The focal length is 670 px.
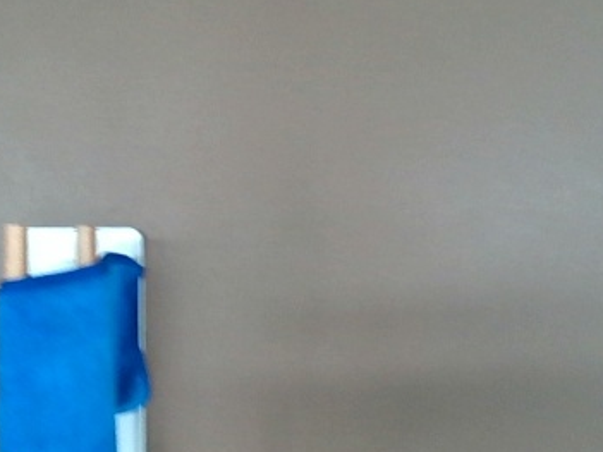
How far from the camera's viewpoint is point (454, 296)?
0.598 m

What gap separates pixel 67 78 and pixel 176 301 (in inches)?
8.26

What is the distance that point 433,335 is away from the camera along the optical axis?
59.3 cm

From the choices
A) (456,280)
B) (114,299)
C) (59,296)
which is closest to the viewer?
(59,296)

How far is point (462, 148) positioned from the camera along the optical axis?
60.6 centimetres

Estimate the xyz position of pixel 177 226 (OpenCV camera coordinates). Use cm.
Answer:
(-10.6, 0.0, 56.4)

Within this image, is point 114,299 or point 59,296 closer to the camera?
point 59,296

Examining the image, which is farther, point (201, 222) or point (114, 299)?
point (201, 222)

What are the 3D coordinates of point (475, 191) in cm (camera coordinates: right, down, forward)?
(15.3, -3.0, 60.6)

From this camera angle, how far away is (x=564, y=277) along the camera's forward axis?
0.614 metres

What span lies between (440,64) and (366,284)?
20.6cm

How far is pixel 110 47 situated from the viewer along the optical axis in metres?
0.563

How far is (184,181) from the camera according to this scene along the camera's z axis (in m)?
0.567

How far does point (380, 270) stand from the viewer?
0.589 m

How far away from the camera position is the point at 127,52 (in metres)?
0.565

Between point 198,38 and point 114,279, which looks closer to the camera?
point 114,279

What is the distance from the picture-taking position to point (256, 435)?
56.4 centimetres

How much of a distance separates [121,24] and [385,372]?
376 millimetres

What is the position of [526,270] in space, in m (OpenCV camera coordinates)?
(0.201, 0.041, 0.609)

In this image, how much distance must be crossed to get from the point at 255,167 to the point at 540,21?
29.1 centimetres

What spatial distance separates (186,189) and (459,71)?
0.264 meters

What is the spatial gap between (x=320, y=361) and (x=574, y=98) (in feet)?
1.085

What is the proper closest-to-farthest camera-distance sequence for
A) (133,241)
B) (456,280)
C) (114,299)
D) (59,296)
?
(59,296), (114,299), (133,241), (456,280)
